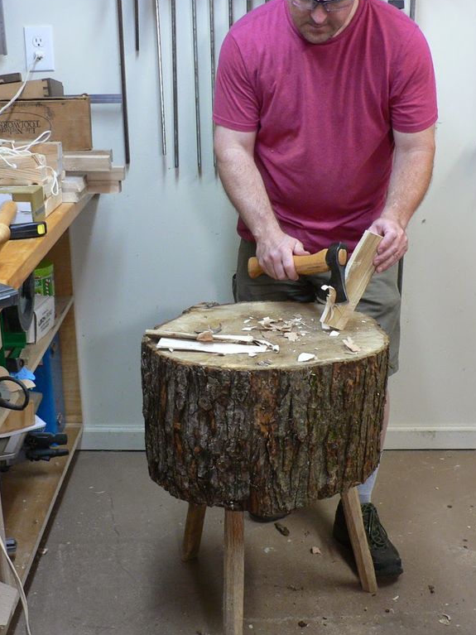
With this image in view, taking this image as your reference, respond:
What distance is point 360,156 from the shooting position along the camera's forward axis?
6.69ft

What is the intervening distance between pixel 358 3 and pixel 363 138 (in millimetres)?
318

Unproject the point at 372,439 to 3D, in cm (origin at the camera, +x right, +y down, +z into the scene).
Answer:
(29, 26, 175)

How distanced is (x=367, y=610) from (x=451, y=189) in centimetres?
130

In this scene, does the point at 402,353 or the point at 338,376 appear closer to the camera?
the point at 338,376

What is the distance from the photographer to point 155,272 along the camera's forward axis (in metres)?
2.66

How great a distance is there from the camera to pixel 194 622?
1.99m

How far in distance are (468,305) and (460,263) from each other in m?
0.15

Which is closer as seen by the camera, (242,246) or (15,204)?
(15,204)

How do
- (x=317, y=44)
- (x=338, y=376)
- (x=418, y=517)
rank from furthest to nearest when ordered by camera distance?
(x=418, y=517) > (x=317, y=44) > (x=338, y=376)

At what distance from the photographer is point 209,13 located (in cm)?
239

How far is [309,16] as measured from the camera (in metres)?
1.88

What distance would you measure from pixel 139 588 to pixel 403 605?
67cm

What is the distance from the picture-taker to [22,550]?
2.03m

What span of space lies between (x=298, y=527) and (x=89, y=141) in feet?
4.09

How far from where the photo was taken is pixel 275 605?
6.71 ft

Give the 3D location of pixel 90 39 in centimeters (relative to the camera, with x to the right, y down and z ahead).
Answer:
(-44, -82, 242)

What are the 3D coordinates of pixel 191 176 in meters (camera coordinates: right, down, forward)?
(-0.14, -0.44, 2.54)

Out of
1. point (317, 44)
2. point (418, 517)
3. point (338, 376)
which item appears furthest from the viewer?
point (418, 517)

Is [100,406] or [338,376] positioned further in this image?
[100,406]

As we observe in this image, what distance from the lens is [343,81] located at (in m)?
1.98

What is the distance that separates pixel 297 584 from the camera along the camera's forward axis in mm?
2128

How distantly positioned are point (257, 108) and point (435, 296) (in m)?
0.98
